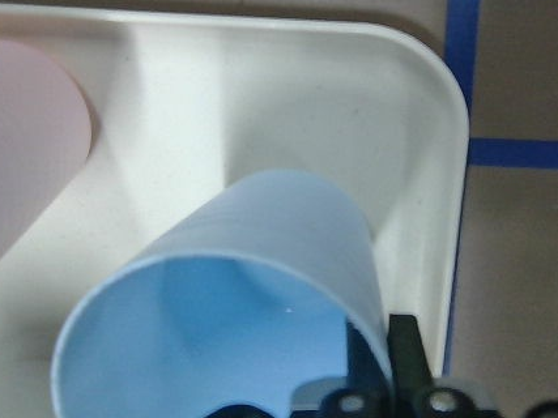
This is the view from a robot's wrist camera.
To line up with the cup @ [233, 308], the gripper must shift left.
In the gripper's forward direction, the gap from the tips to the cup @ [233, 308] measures 38 mm.
